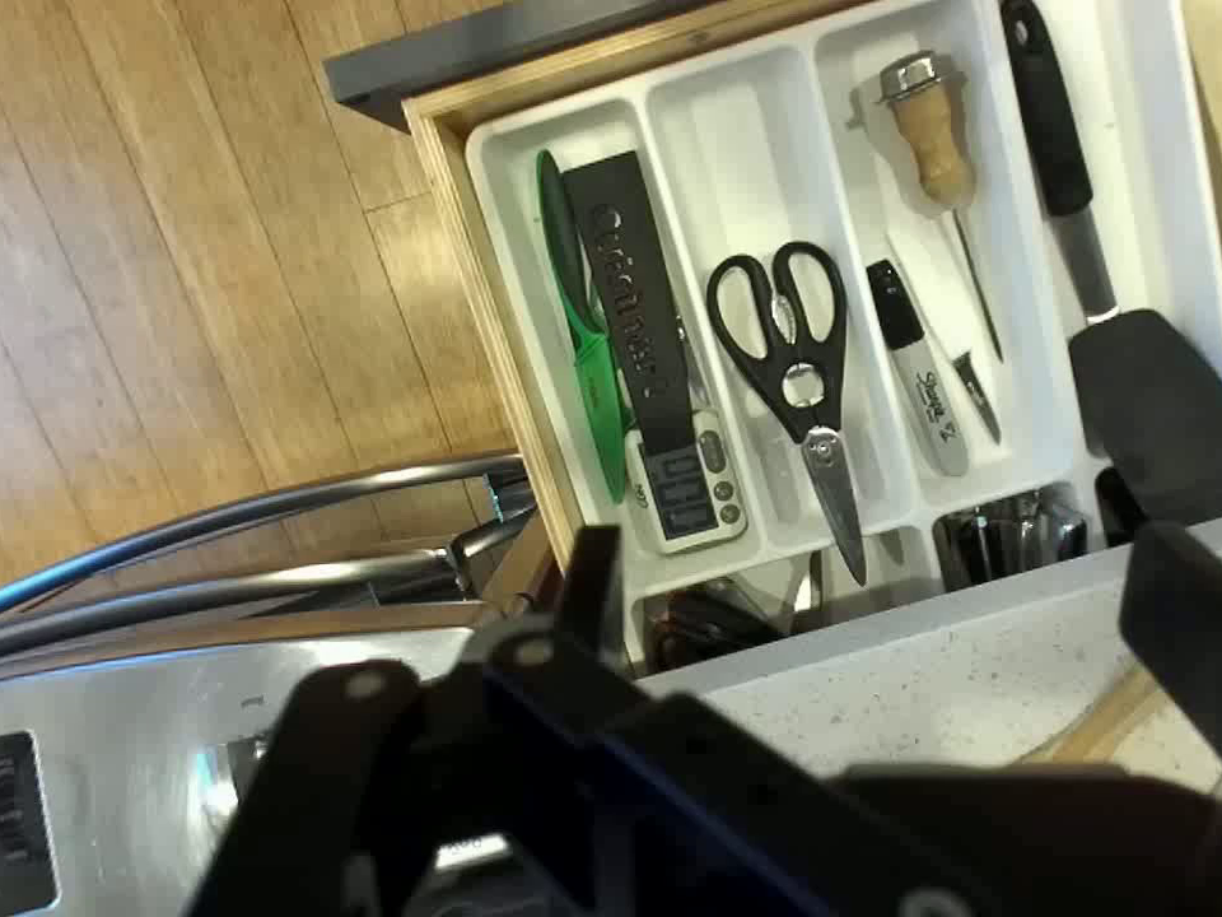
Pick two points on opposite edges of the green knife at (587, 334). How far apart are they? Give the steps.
True span ≈ 20.5 cm
Edge pixels: (546, 151), (623, 494)
Span in the image = √((623 - 546)² + (494 - 151)²) = 352 px
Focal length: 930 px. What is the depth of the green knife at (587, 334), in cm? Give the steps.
Depth = focal length · true span / span in the image = 930 · 20.5 / 352 = 54.2 cm
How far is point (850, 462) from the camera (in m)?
0.557
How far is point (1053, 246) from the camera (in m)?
0.555
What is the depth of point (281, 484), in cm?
135.6
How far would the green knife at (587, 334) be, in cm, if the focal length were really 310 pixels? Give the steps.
Depth = focal length · true span / span in the image = 310 · 20.5 / 352 = 18.1 cm
